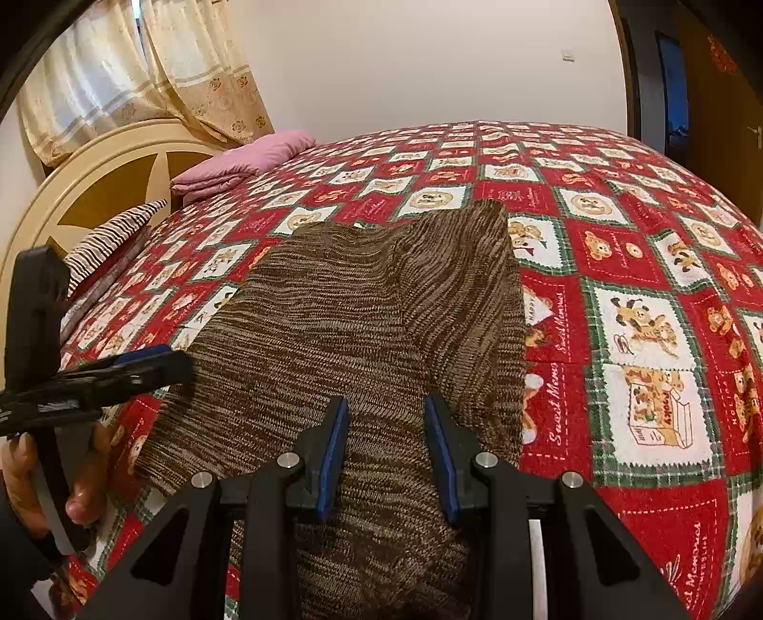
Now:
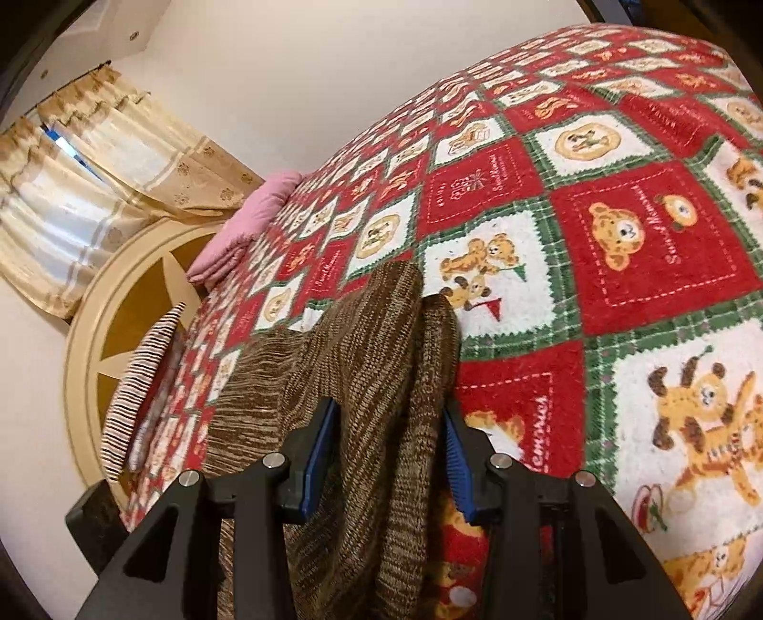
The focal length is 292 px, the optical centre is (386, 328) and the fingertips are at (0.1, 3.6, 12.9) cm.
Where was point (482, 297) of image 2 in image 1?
[523, 246]
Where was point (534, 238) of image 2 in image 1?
[552, 233]
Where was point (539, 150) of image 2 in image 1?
[561, 197]
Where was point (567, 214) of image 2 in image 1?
[572, 230]
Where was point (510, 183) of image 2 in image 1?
[540, 206]
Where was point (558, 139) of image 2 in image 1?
[574, 197]
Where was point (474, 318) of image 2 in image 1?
[518, 252]
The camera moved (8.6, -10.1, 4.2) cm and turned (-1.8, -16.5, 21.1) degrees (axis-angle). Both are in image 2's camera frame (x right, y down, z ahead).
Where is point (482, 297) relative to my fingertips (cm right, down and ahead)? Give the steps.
Match in image 1: (523, 246)
Lens distortion: too large to triangulate
Depth ≈ 12.7 cm
Right of the camera ≈ 4.4 cm
Down from the camera ≈ -1.4 cm
From the fingertips = (right, down, depth) - fingertips = (4.4, -1.4, 12.7) - (0.1, 3.6, 12.9) = (4.3, -5.0, -0.2) cm
Would closing now pinch that exact spot? no
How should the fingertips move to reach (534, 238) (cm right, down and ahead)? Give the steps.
Match in image 1: (552, 233)
Lens distortion: too large to triangulate
Depth ≈ 12.3 cm
Right of the camera ≈ 7.1 cm
Down from the camera ≈ -4.3 cm
From the fingertips = (right, down, depth) - fingertips = (7.1, -4.3, 12.3) - (0.1, 3.6, 12.9) = (7.0, -7.9, -0.6) cm
Would closing now pinch that exact spot? no
